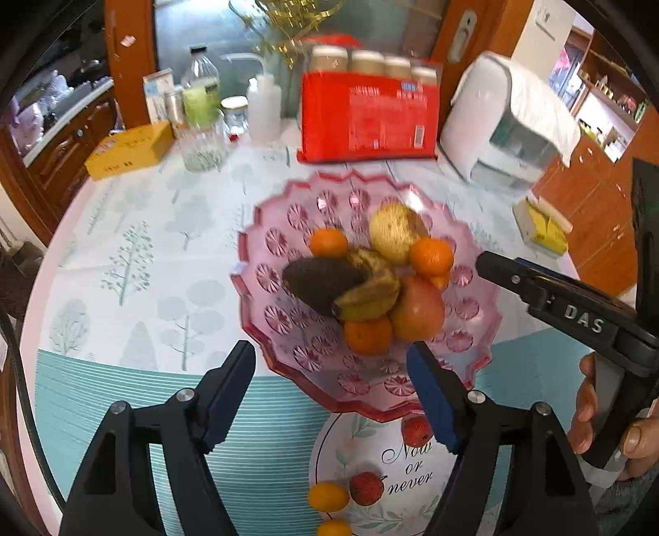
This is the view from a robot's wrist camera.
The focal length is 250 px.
measured depth of the spot at x=195, y=466: 4.5 cm
the spot at x=432, y=292-to-spot at x=476, y=135 depth gap: 14.2 cm
Euclidean the spot at x=212, y=165–the spot at x=432, y=292: 37.9 cm
which nearer the spot at x=394, y=212 or the spot at x=212, y=165: the spot at x=394, y=212
viewer distance to the spot at x=188, y=167: 34.7 cm
depth of the spot at x=272, y=80: 33.3 cm
